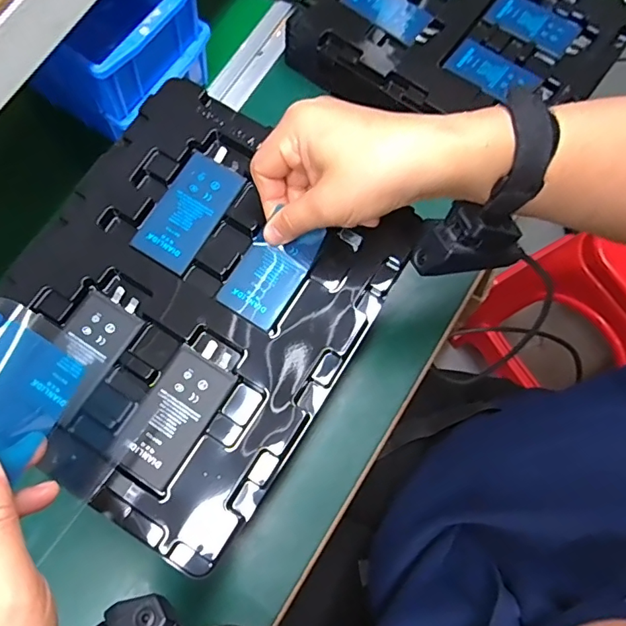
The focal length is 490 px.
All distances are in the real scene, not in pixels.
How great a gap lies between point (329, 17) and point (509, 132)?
1.024 ft

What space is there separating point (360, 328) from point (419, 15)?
36.3cm

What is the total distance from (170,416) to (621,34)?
0.56 m

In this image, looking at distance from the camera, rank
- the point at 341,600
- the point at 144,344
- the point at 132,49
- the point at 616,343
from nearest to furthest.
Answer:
the point at 144,344
the point at 132,49
the point at 341,600
the point at 616,343

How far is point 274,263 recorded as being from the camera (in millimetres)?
337

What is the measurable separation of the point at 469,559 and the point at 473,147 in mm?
222

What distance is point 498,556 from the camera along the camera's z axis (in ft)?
0.83

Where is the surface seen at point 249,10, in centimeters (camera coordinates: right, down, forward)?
(-7.8, -33.5, 58.4)

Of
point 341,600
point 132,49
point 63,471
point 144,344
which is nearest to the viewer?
point 63,471

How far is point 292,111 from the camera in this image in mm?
294

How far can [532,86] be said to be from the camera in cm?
51.4

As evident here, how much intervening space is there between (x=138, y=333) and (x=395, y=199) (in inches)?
7.06

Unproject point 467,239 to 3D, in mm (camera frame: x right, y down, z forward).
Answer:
(92, -43, 324)

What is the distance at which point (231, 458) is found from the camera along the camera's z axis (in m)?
0.29

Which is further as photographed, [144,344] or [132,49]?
[132,49]

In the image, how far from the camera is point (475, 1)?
53.9 cm

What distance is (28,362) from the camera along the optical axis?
29.2 cm

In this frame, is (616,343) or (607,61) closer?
(607,61)

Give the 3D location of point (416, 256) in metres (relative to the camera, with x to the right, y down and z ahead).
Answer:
(0.064, -0.034, 0.341)

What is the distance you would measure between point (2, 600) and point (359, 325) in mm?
243

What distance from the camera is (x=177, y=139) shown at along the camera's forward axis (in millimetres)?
353

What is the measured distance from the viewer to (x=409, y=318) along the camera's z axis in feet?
1.58

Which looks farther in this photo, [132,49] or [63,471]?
[132,49]
